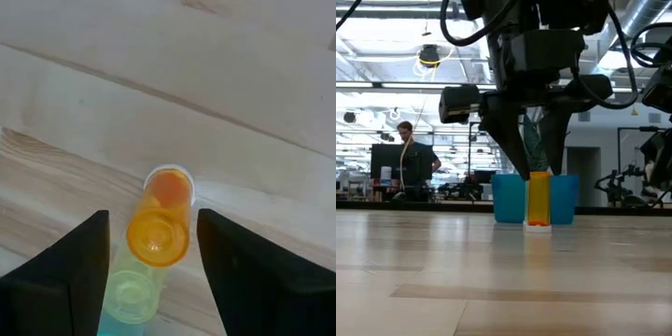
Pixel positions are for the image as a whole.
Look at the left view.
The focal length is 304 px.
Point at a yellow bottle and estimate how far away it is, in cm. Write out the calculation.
Location: (132, 291)
Edge pixels: (124, 243), (176, 264)
Span in the image = sqrt((176 - 124)**2 + (264 - 243)**2) = 56 px
Actual span ~ 1.9 cm
Distance = focal length * actual span / span in the image = 304 * 1.9 / 56 = 10.3 cm
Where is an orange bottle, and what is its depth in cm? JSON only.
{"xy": [157, 231], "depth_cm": 10.4}
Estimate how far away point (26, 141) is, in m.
0.174
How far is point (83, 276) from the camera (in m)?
0.067
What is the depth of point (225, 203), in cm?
15.9
